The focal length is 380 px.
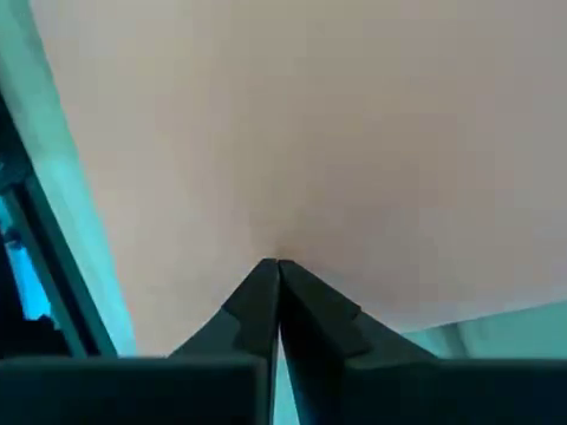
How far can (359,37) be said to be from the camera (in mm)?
101

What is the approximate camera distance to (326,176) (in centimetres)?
10.6

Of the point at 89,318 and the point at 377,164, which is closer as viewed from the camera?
the point at 377,164

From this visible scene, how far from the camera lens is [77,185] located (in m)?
0.13

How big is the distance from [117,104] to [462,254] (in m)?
0.11

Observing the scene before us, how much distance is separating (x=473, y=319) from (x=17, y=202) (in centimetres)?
15.2

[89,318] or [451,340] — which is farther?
[89,318]

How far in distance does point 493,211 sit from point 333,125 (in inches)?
1.77

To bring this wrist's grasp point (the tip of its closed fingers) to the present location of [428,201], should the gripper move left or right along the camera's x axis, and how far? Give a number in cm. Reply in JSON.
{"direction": "right", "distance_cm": 3.6}

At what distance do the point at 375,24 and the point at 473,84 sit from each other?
0.03 meters

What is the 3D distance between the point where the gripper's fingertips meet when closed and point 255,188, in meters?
0.03

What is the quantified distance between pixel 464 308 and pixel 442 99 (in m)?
0.05

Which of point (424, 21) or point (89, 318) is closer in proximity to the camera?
point (424, 21)

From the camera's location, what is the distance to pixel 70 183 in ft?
0.42

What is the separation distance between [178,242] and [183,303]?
0.02 meters

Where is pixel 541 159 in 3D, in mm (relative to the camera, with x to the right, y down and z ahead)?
(61, -12, 96)

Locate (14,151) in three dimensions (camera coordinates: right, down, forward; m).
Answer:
(-0.097, -0.022, 0.129)

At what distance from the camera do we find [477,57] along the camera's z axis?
0.314 ft

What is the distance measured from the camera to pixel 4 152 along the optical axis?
12.9 cm

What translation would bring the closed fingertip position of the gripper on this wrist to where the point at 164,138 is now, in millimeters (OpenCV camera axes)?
(-37, -42, 6)

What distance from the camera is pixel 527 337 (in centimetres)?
10.1

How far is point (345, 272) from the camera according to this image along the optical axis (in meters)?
0.11

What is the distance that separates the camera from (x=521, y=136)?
9.6cm

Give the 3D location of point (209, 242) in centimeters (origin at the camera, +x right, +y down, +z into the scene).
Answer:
(-2.3, 0.9, 11.6)
